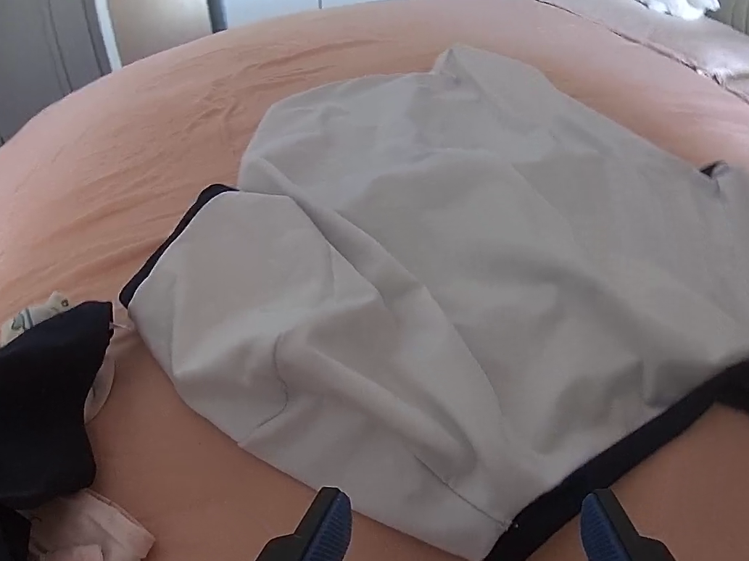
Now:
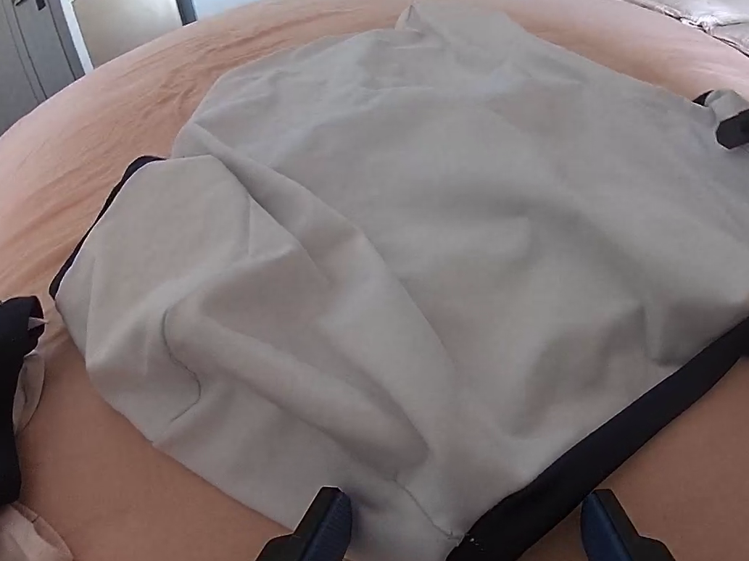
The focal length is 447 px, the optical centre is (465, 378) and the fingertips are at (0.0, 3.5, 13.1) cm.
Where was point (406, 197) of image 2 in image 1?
[458, 256]
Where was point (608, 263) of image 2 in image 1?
[617, 330]
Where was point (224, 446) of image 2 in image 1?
[307, 450]
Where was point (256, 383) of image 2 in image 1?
[354, 404]
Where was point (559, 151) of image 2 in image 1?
[583, 224]
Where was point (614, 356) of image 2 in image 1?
[617, 399]
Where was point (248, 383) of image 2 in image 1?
[340, 405]
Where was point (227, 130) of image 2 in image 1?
[289, 166]
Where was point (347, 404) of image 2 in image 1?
[420, 424]
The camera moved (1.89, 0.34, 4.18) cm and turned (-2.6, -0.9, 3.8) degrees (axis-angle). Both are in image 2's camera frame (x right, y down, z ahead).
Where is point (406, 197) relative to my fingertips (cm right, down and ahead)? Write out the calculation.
Match in image 1: (458, 256)
Lens distortion: too large to triangulate
Depth ≈ 15.9 cm
Right of the camera ≈ -2.2 cm
Down from the camera ≈ -6.9 cm
From the fingertips = (right, down, depth) - fingertips = (-2.2, -6.9, 15.9) - (0.0, 3.5, 13.1) = (-2.2, -10.4, 2.8) cm
Between the fingers? no
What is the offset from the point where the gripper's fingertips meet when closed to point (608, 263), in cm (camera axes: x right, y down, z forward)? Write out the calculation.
Match in image 1: (617, 330)
Lens distortion: too large to triangulate
Depth ≈ 14.6 cm
Right of the camera ≈ 5.0 cm
Down from the camera ≈ -4.0 cm
From the fingertips = (right, down, depth) - fingertips = (5.0, -4.0, 14.6) - (0.0, 3.5, 13.1) = (5.0, -7.5, 1.5) cm
Between the fingers? no
